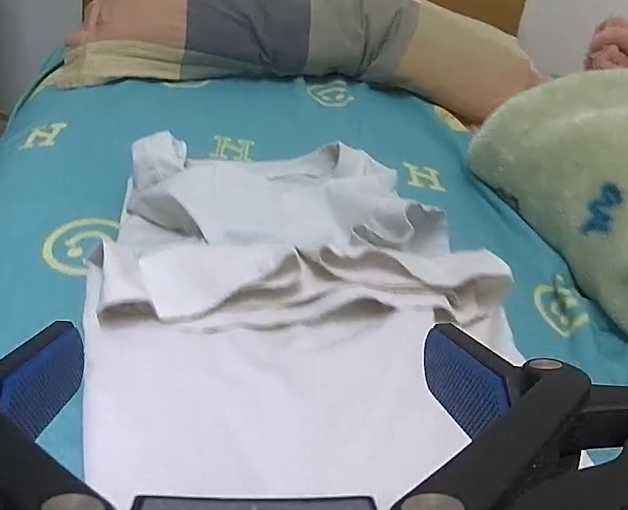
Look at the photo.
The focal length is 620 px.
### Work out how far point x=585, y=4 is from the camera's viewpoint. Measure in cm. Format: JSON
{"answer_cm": 120.4}

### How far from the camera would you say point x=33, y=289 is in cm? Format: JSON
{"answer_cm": 41.2}

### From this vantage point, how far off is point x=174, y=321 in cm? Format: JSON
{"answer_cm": 35.9}

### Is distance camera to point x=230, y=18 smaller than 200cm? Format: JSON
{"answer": true}

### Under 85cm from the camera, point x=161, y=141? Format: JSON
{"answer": true}

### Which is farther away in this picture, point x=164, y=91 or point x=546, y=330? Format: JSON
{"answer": "point x=164, y=91"}

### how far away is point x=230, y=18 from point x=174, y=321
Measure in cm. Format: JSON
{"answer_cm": 51.0}

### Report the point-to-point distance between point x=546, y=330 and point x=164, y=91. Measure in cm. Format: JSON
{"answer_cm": 50.6}

